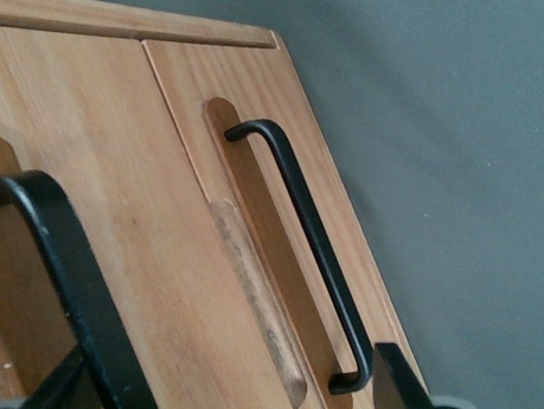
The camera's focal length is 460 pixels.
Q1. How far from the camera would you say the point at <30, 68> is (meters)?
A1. Its depth is about 0.162 m.

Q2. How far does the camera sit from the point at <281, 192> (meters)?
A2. Around 0.283 m.

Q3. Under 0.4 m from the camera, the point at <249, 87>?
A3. yes

